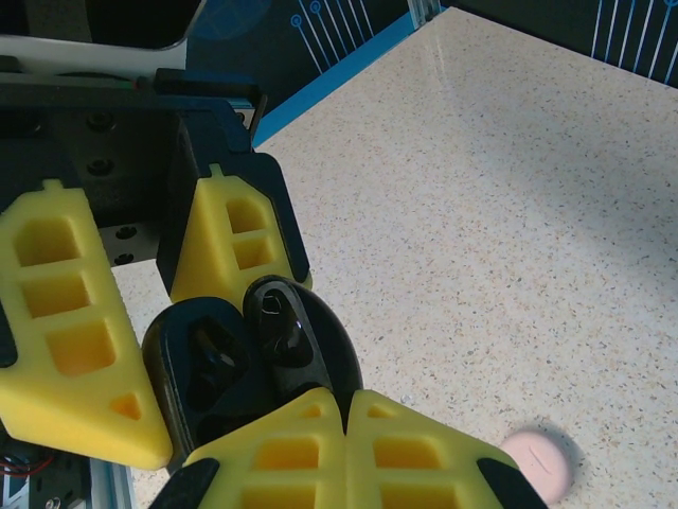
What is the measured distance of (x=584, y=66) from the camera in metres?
0.49

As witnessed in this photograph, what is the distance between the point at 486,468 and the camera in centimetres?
6.0

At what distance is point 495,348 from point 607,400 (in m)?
0.09

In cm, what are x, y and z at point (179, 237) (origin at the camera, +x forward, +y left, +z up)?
(12.2, 4.7, 0.6)

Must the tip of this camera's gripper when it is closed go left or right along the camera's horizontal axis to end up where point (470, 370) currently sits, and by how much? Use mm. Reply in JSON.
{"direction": "right", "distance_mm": 112}

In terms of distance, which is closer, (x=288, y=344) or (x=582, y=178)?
(x=288, y=344)

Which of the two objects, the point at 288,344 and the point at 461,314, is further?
the point at 461,314

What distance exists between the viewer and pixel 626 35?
0.45 metres

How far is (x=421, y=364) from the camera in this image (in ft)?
1.25

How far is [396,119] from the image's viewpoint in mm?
568

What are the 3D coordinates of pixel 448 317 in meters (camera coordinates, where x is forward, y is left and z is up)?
(0.394, -0.103, -0.056)

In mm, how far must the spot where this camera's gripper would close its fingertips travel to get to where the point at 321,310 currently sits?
24

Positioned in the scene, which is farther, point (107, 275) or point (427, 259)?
point (427, 259)

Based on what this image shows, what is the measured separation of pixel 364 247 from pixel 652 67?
36.5cm

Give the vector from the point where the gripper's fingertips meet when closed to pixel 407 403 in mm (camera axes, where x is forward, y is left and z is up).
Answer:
(273, -58, -93)

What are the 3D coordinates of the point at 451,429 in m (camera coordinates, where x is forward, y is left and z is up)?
(0.071, -0.019, -0.030)

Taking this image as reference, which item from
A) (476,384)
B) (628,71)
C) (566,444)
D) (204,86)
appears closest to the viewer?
(204,86)

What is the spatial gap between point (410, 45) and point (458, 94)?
16.1 cm

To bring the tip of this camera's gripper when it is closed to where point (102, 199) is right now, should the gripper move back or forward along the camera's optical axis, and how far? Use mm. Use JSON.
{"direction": "forward", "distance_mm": 24}

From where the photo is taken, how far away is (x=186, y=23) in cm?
10.9

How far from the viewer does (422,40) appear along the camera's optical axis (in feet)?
2.11

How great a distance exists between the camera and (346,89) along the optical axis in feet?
2.12

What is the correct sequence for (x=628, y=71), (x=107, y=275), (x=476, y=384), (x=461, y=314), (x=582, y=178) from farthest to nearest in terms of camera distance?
1. (x=628, y=71)
2. (x=582, y=178)
3. (x=461, y=314)
4. (x=476, y=384)
5. (x=107, y=275)

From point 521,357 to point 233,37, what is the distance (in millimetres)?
581

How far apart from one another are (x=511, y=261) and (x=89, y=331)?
0.38m

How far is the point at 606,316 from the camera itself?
1.126 feet

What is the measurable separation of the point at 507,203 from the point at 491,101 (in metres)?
0.16
